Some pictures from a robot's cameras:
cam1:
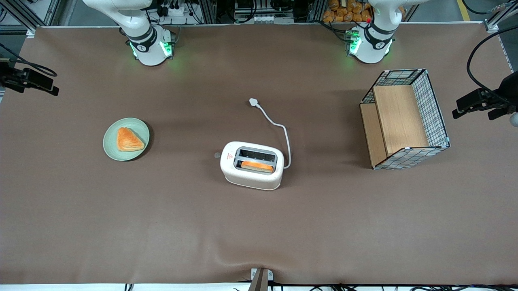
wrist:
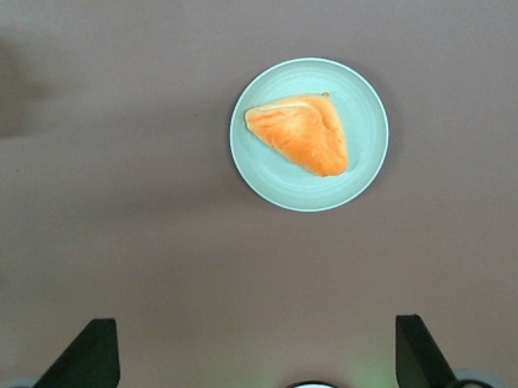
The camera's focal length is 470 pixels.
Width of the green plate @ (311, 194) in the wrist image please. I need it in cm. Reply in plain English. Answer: Measured across, the green plate @ (311, 194) in the wrist image comes to 19.7 cm.
